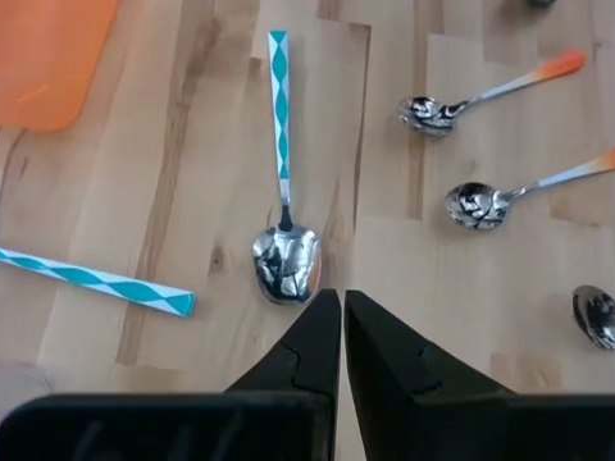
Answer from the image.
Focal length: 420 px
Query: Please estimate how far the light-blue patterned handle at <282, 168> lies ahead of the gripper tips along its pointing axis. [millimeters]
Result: 170 mm more.
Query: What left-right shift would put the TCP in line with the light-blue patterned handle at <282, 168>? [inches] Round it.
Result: 1 in left or so.
